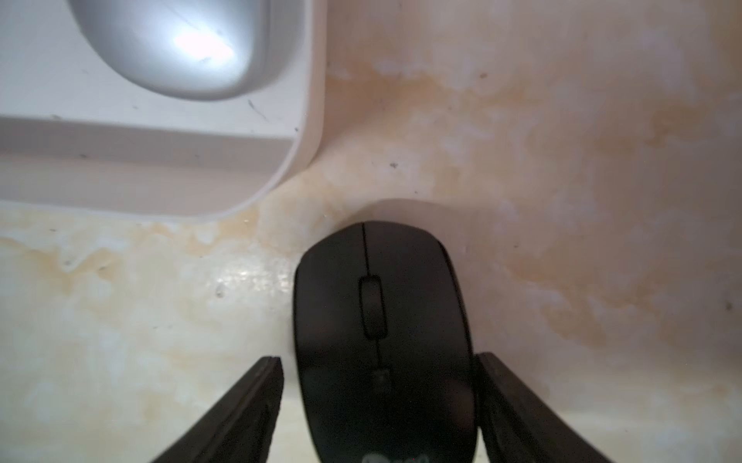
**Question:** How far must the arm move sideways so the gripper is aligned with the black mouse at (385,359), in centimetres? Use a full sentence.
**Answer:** Compared with the fingertips, the black mouse at (385,359) sits off to the side by 0.4 cm to the right.

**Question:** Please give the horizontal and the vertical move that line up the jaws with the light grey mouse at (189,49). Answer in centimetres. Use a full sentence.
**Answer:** Getting the TCP in line with the light grey mouse at (189,49) takes 5.1 cm to the left and 9.7 cm up.

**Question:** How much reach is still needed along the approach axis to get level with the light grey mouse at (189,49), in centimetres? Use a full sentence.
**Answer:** In the gripper's forward direction, the gap from the tips to the light grey mouse at (189,49) measures 2.1 cm.

